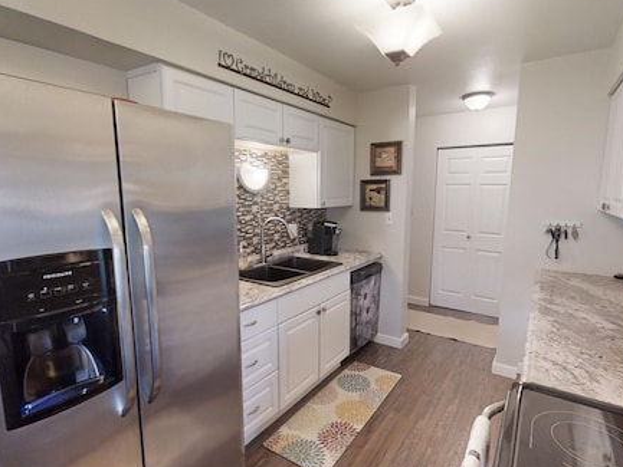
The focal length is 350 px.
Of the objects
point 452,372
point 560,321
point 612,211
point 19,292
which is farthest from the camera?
point 452,372

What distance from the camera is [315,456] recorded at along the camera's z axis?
6.43 feet

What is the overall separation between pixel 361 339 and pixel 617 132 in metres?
2.30

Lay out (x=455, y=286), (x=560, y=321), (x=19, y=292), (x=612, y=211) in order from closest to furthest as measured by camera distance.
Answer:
(x=19, y=292) < (x=560, y=321) < (x=612, y=211) < (x=455, y=286)

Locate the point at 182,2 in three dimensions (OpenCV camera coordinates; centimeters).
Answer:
(-64, -114, 176)

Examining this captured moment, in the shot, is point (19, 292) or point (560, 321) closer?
point (19, 292)

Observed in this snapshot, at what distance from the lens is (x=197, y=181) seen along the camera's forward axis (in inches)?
52.1

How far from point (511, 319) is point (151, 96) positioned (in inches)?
114

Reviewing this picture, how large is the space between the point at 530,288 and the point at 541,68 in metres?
1.61

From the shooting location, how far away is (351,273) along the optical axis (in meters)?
2.86

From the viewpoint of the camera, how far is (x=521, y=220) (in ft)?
8.65

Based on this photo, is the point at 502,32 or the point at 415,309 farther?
the point at 415,309

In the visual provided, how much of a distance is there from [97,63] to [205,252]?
117 centimetres

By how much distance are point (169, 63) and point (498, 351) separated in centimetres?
305

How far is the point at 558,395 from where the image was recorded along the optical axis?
1005mm

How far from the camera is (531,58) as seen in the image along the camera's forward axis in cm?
245

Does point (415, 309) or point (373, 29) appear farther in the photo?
point (415, 309)

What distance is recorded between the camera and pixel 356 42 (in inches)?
86.2

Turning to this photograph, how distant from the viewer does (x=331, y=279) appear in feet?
8.43

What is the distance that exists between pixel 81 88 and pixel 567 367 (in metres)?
2.32

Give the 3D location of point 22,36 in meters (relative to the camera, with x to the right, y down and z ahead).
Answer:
(-1.16, -0.79, 1.45)

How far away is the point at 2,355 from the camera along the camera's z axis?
90 centimetres

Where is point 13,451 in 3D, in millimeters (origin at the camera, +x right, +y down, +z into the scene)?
(-774, 570, 927)
